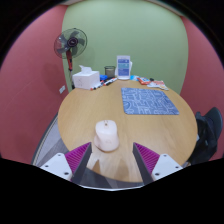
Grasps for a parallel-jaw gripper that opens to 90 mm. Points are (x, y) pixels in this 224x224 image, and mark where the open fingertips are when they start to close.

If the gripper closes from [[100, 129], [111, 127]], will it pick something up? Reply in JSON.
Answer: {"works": false, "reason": "too_narrow"}

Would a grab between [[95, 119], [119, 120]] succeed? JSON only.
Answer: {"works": false, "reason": "misses"}

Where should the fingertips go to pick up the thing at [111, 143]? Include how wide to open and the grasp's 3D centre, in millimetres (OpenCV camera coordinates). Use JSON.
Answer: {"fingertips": [[91, 139], [118, 131]], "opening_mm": 89, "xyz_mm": [-20, 73, 260]}

